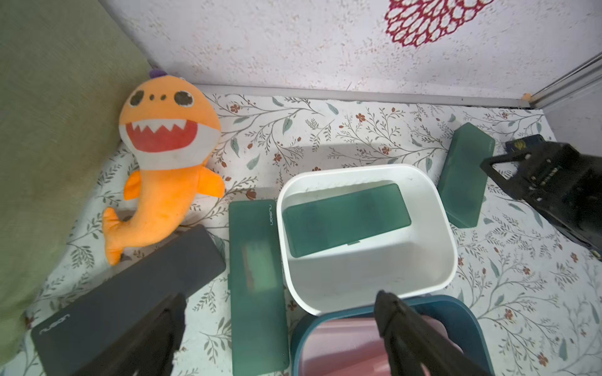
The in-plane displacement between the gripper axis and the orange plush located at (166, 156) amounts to 0.13 metres left and 0.01 metres up.
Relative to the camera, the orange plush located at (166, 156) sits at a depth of 0.24 metres.
